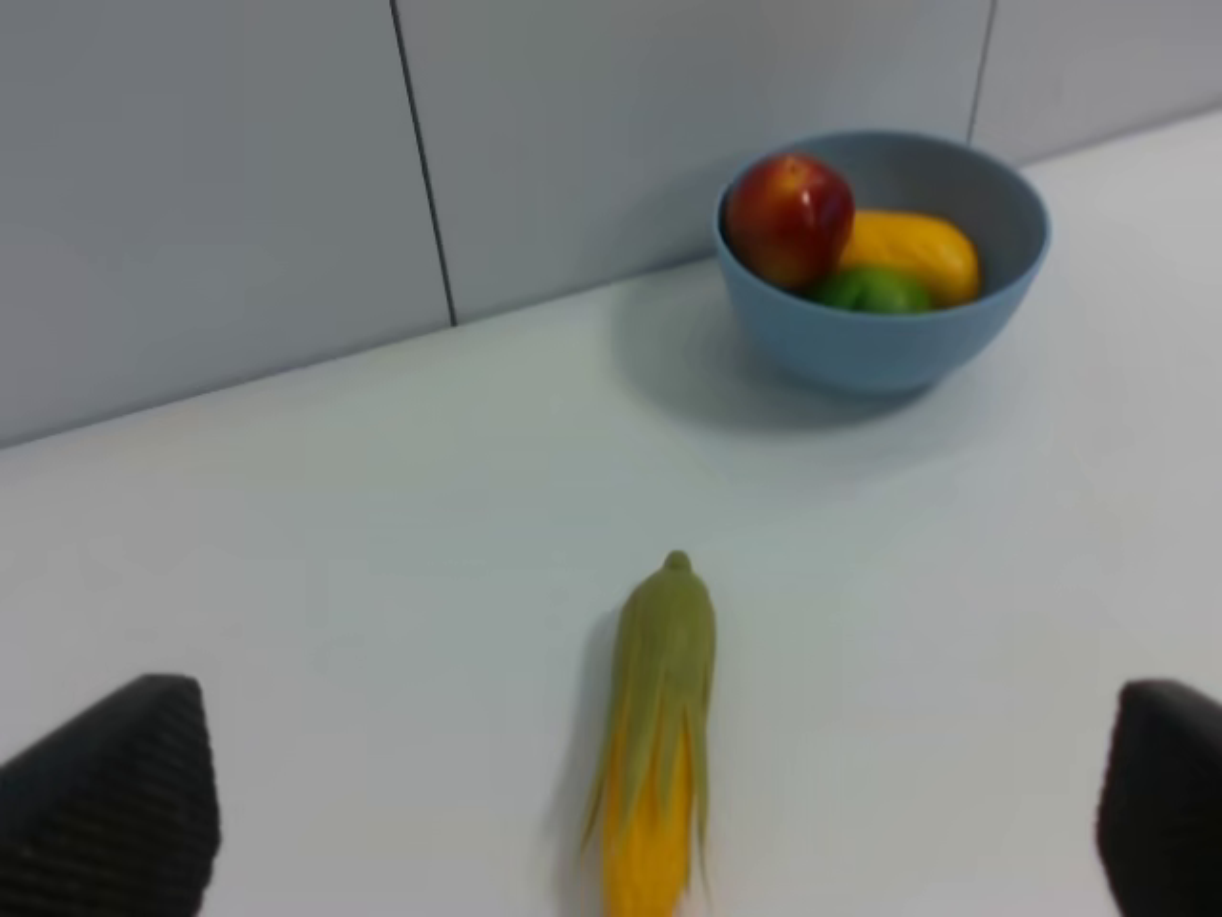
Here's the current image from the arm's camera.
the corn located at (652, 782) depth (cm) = 50.1
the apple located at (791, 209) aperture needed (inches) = 2.9
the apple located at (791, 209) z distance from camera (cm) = 65.7
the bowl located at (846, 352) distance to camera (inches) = 25.4
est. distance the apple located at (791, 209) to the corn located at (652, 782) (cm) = 33.2
